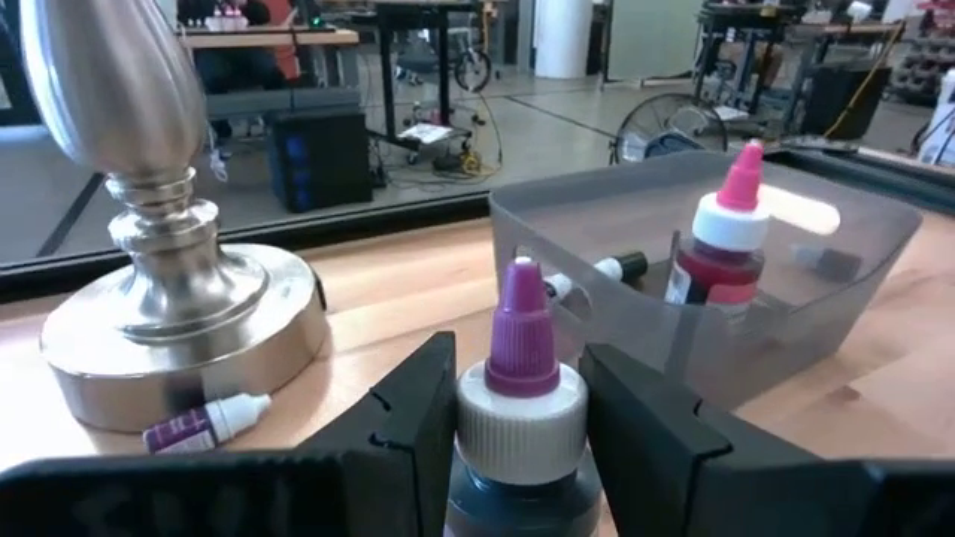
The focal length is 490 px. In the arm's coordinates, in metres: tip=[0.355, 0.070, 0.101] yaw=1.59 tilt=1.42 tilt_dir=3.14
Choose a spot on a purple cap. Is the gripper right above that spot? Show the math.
Purple cap: at (521, 331)
Going straight down, the gripper lands: below the picture
Gap right in the picture ≈ -0.005 m
Gap up in the picture ≈ -0.016 m (as if seen from straight overhead; perspective puts the point's pixel above the landing spot)
Picture right, in the arm's axes = (cos(yaw), sin(yaw)) = (cos(1.59), sin(1.59)) = (-0.019, 1.000)
Picture up, in the arm's axes = (-sin(yaw), cos(yaw)) = (-1.000, -0.019)
Move = gap right · picture right + gap up · picture up = -0.005 · (-0.019, 1.000) + (-0.016) · (-1.000, -0.019) = (0.016, -0.005) m
Target = tip + move = (0.355, 0.070) + (0.016, -0.005) = (0.371, 0.065) m
Distance to move = √(0.016² + (-0.005)²) = 0.017 m
Lined up (within 0.02 m)? 0.017 < 0.02, so yes
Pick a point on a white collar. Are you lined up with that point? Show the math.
White collar: at (520, 425)
Going straight down, the gripper lands: below the picture
Gap right in the picture ≈ -0.004 m
Gap up in the picture ≈ -0.026 m (as if seen from straight overhead; perspective puts the point's pixel above the landing spot)
Picture right, in the arm's axes = (cos(yaw), sin(yaw)) = (cos(1.59), sin(1.59)) = (-0.019, 1.000)
Picture up, in the arm's axes = (-sin(yaw), cos(yaw)) = (-1.000, -0.019)
Move = gap right · picture right + gap up · picture up = -0.004 · (-0.019, 1.000) + (-0.026) · (-1.000, -0.019) = (0.026, -0.004) m
Target = tip + move = (0.355, 0.070) + (0.026, -0.004) = (0.381, 0.066) m
Distance to move = √(0.026² + (-0.004)²) = 0.026 m
Lined up (within 0.02 m)? 0.026 ≥ 0.02, so no
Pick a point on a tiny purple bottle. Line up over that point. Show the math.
Tiny purple bottle: at (209, 425)
Going straight down, the gripper lands: below the picture
Gap right in the picture ≈ -0.115 m
Gap up in the picture ≈ 0.059 m
Picture right, in the arm's axes = (cos(yaw), sin(yaw)) = (cos(1.59), sin(1.59)) = (-0.019, 1.000)
Picture up, in the arm's axes = (-sin(yaw), cos(yaw)) = (-1.000, -0.019)
Move = gap right · picture right + gap up · picture up = -0.115 · (-0.019, 1.000) + 0.059 · (-1.000, -0.019) = (-0.057, -0.116) m
Target = tip + move = (0.355, 0.070) + (-0.057, -0.116) = (0.298, -0.046) m
Distance to move = √((-0.057)² + (-0.116)²) = 0.129 m
Lined up before moving (within 0.02 m)? 0.129 ≥ 0.02, so no
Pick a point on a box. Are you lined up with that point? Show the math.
Box: at (776, 284)
Going straight down, the gripper lands: below the picture
Gap right in the picture ≈ 0.189 m
Gap up in the picture ≈ 0.181 m
Picture right, in the arm's axes = (cos(yaw), sin(yaw)) = (cos(1.59), sin(1.59)) = (-0.019, 1.000)
Picture up, in the arm's axes = (-sin(yaw), cos(yaw)) = (-1.000, -0.019)
Move = gap right · picture right + gap up · picture up = 0.189 · (-0.019, 1.000) + 0.181 · (-1.000, -0.019) = (-0.185, 0.186) m
Target = tip + move = (0.355, 0.070) + (-0.185, 0.186) = (0.170, 0.256) m
Distance to move = √((-0.185)² + 0.186²) = 0.262 m
Lined up (within 0.02 m)? 0.262 ≥ 0.02, so no
